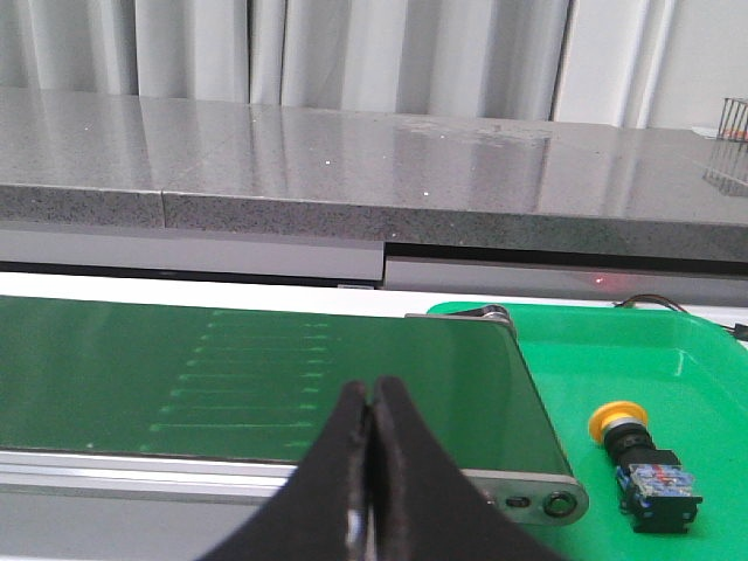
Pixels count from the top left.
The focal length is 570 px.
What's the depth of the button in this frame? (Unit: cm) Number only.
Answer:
34.9
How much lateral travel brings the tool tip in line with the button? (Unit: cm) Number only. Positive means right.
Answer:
+15.9
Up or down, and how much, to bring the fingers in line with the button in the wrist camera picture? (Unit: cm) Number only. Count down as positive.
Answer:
+15.7
